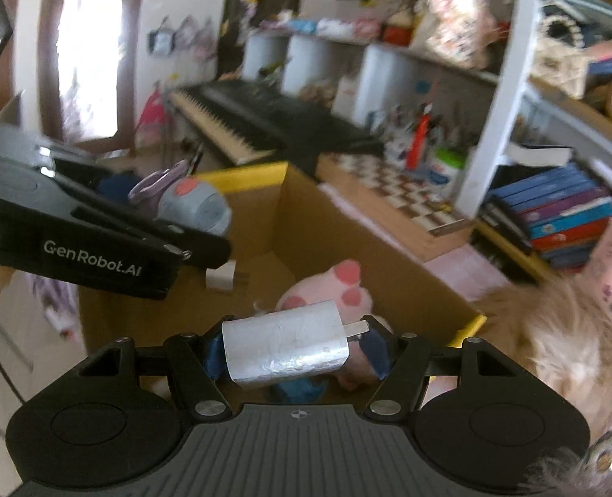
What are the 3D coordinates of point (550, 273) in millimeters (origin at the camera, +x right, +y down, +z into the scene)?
(435, 44, 396)

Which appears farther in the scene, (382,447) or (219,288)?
(219,288)

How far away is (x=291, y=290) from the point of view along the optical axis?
9.34 inches

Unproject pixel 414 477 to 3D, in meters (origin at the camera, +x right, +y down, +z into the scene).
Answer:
(0.018, 0.038, 0.036)

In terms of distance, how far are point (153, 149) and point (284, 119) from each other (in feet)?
6.378

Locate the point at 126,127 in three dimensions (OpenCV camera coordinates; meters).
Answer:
(-1.469, -1.004, 1.983)

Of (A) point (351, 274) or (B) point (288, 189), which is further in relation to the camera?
(B) point (288, 189)

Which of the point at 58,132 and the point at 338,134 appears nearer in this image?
the point at 338,134

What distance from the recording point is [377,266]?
0.763 ft

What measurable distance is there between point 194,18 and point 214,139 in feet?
6.489

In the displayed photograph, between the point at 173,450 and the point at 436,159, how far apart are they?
670mm

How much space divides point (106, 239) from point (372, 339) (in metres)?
0.100

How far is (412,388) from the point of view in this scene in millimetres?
63

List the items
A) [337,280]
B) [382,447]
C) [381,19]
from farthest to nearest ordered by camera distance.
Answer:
[381,19], [337,280], [382,447]

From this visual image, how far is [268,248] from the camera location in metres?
0.356

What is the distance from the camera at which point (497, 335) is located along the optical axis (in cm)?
27.6

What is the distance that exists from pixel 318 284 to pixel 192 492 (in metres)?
0.207

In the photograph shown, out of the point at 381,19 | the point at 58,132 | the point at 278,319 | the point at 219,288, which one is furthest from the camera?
the point at 58,132

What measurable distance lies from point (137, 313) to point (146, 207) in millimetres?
153

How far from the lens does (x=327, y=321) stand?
11.1cm

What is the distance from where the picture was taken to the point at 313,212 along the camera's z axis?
0.929 feet

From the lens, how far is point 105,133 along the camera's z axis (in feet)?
6.378

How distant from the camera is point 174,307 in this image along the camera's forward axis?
26.8 centimetres
